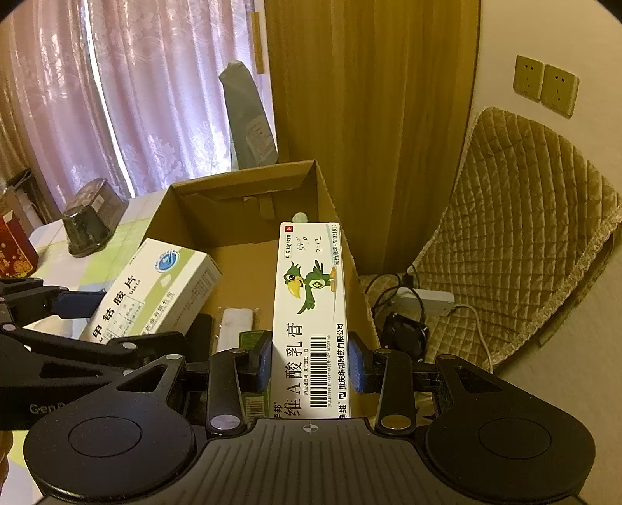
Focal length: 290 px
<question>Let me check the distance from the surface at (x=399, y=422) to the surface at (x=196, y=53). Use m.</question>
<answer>1.481 meters</answer>
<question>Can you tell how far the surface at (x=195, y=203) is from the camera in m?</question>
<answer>0.392 meters</answer>
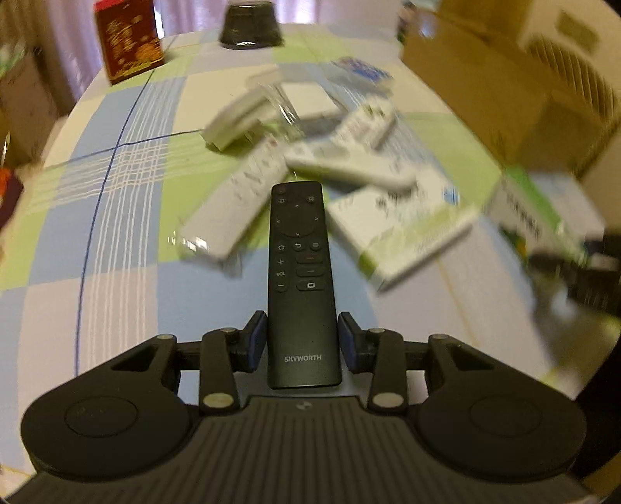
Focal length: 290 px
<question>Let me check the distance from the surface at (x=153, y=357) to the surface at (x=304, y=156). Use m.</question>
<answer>0.202 meters</answer>
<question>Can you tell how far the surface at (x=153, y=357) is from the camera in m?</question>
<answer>0.083 meters</answer>
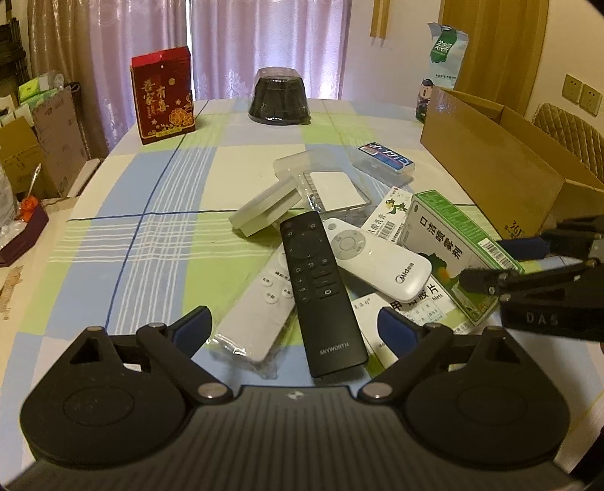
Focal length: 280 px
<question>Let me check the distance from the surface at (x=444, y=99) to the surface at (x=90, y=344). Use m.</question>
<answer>0.551 meters</answer>
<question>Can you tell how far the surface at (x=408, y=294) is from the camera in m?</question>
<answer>0.193 meters</answer>
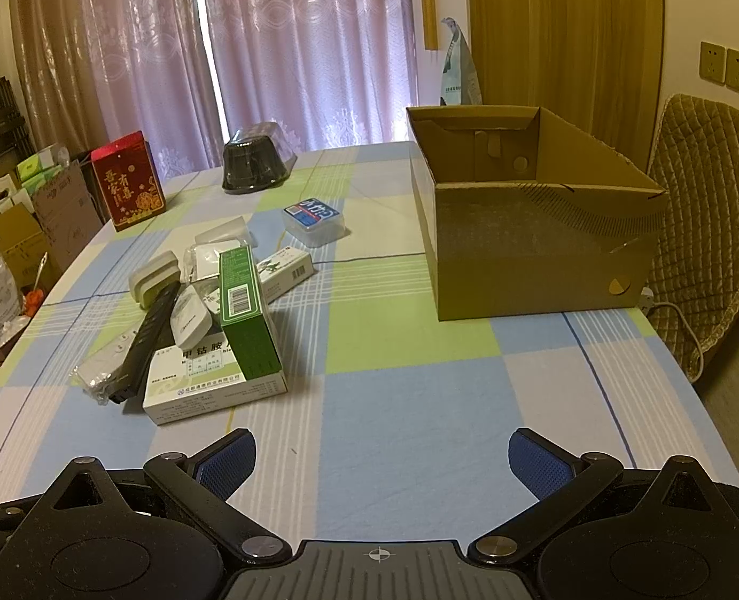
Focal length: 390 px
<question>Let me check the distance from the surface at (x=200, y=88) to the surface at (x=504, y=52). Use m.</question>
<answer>1.268 meters</answer>
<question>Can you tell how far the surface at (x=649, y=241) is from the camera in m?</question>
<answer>0.294 meters</answer>
